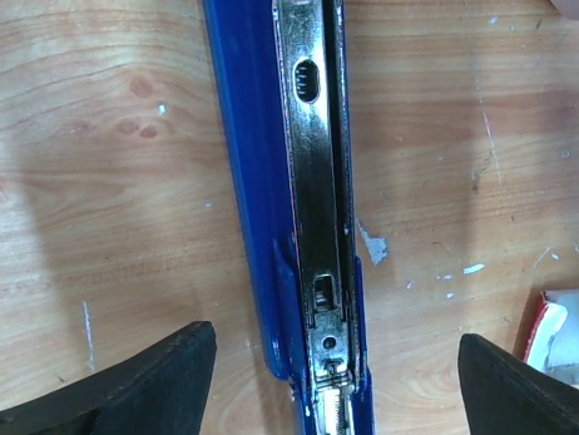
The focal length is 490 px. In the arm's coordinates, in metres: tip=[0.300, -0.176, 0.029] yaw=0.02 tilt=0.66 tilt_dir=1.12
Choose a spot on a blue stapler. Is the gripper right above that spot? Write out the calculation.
Blue stapler: pixel (275, 25)
Going straight down, the gripper lands at: (335, 341)
Error right in the image ≈ -0.019 m
Error up in the image ≈ 0.084 m
Image right, in the arm's axes = (cos(yaw), sin(yaw)) = (cos(0.02), sin(0.02)) = (1.000, 0.020)
Image up, in the arm's axes = (-sin(yaw), cos(yaw)) = (-0.020, 1.000)
Move = error right * image right + error up * image up = -0.019 * (1.000, 0.020) + 0.084 * (-0.020, 1.000) = (-0.021, 0.084) m
Goal = tip + move = (0.300, -0.176) + (-0.021, 0.084) = (0.279, -0.092) m
Distance to move = sqrt((-0.021)^2 + 0.084^2) = 0.087 m
Lined up (within 0.02 m)? 0.087 >= 0.02, so no
